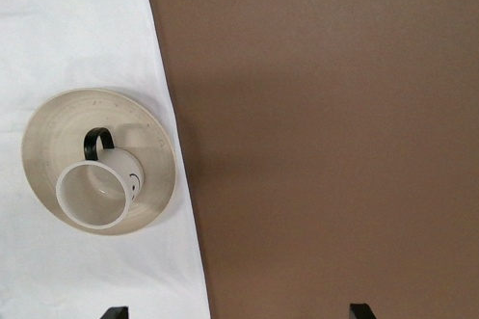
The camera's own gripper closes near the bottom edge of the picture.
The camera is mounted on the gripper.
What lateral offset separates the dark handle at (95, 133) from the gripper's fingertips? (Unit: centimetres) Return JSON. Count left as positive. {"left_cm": 21.0}
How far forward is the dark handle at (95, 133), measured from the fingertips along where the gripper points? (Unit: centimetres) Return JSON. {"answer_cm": 34.4}
